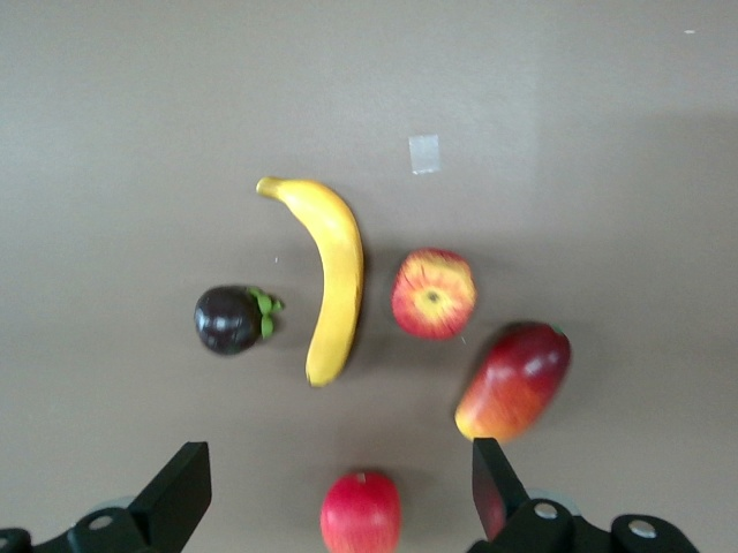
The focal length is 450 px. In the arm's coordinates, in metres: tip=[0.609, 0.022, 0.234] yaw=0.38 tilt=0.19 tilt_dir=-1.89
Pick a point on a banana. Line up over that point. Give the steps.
Banana: pixel (318, 207)
Where the gripper would land: (394, 287)
Error right in the image ~ -0.059 m
Error up in the image ~ 0.074 m
Image right, in the arm's axes = (cos(yaw), sin(yaw)) = (cos(0.38), sin(0.38)) = (0.929, 0.371)
Image up, in the arm's axes = (-sin(yaw), cos(yaw)) = (-0.371, 0.929)
Move = error right * image right + error up * image up = -0.059 * (0.929, 0.371) + 0.074 * (-0.371, 0.929) = (-0.082, 0.047) m
Goal = tip + move = (0.609, 0.022) + (-0.082, 0.047) = (0.527, 0.069) m
Length of the move = sqrt((-0.082)**2 + 0.047**2) = 0.095 m
Lined up before the move (within 0.02 m)? 0.095 >= 0.02, so no
